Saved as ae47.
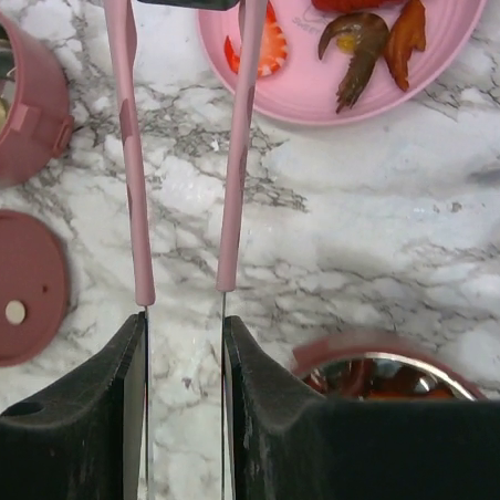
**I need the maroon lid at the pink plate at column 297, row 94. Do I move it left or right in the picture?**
right

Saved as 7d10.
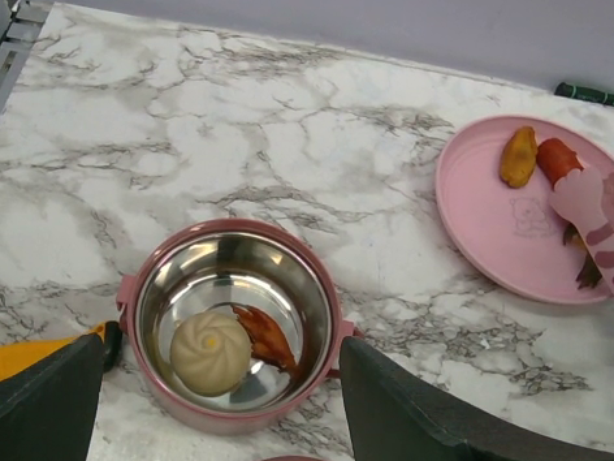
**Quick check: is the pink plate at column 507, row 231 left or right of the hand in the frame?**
right

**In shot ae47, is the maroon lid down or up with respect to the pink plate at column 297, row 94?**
down

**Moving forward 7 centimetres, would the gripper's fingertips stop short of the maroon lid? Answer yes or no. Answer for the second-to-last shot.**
yes

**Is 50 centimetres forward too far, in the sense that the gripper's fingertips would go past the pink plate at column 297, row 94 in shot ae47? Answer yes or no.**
yes

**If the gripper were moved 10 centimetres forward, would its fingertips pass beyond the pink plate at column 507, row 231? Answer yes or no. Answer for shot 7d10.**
no

